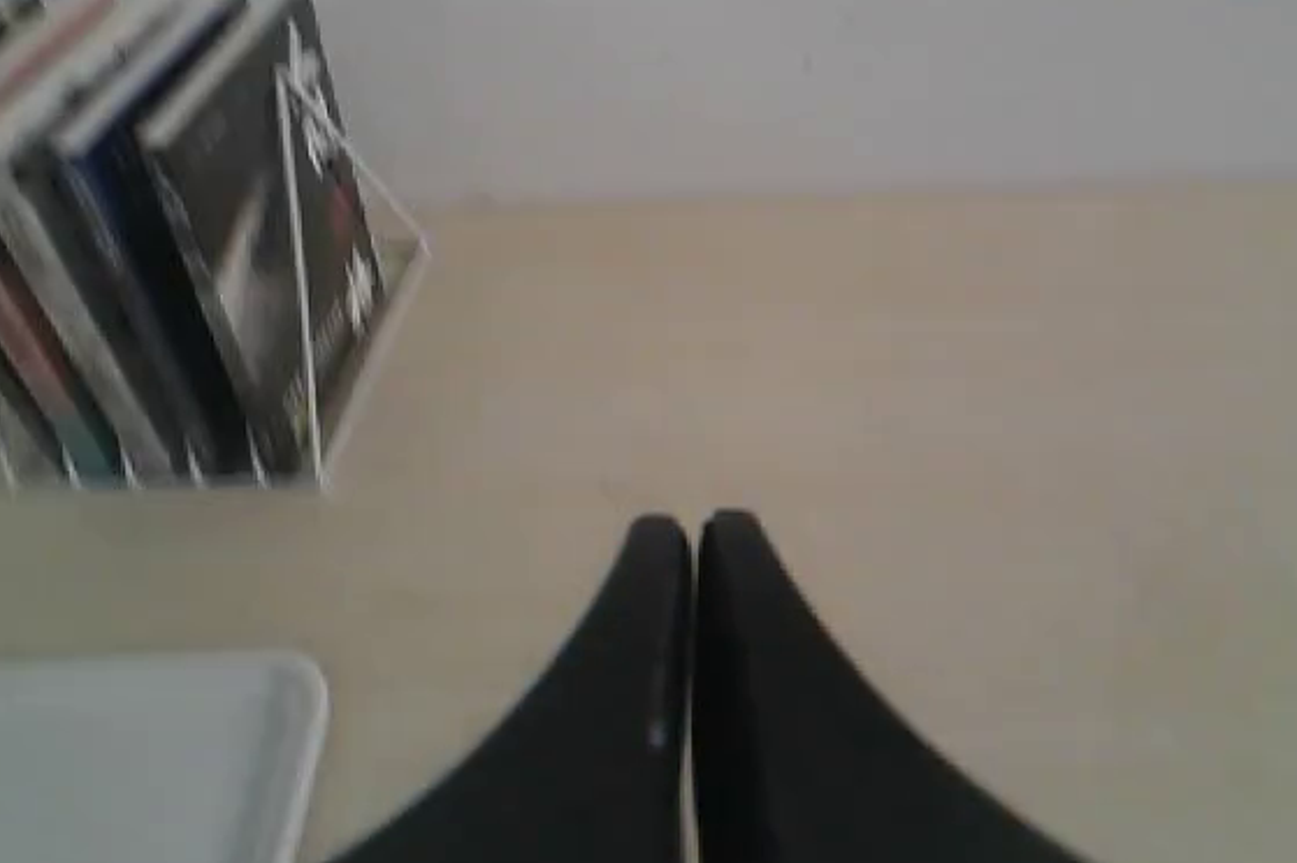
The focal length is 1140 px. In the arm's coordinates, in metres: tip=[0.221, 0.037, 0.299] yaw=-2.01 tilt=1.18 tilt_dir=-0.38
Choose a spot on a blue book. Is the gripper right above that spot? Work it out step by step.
Blue book: at (133, 237)
Where the gripper would land: below the image
Error right in the image ≈ -0.240 m
Error up in the image ≈ 0.277 m
Image right, in the arm's axes = (cos(yaw), sin(yaw)) = (cos(-2.01), sin(-2.01)) = (-0.425, -0.905)
Image up, in the arm's axes = (-sin(yaw), cos(yaw)) = (0.905, -0.425)
Move = error right × image right + error up × image up = -0.240 × (-0.425, -0.905) + 0.277 × (0.905, -0.425) = (0.353, 0.099) m
Target = tip + move = (0.221, 0.037) + (0.353, 0.099) = (0.574, 0.136) m
Length of the move = √(0.353² + 0.099²) = 0.367 m
Lined up (within 0.02 m)? 0.367 ≥ 0.02, so no
